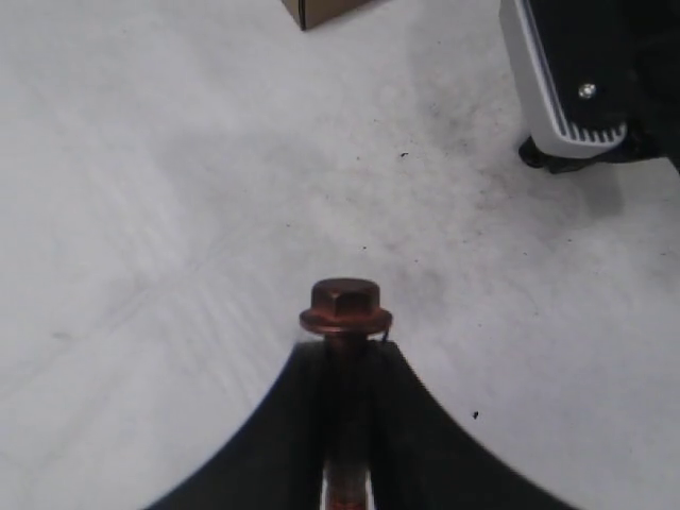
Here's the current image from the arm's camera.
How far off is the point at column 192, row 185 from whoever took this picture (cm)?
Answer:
30.2 centimeters.
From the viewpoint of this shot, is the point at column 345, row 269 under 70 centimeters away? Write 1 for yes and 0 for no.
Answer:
1
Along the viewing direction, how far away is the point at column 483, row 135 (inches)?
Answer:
Depth: 12.5 inches.
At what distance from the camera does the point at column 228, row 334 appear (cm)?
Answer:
Looks like 27.4 centimeters.
